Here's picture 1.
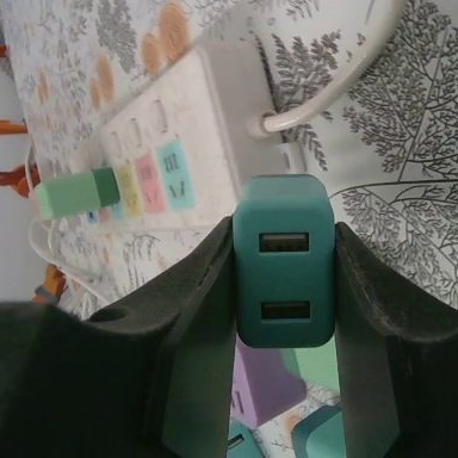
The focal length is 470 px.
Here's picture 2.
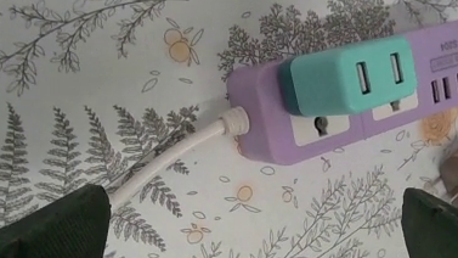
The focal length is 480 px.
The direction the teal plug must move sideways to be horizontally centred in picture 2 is left.
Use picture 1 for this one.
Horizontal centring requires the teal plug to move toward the right.
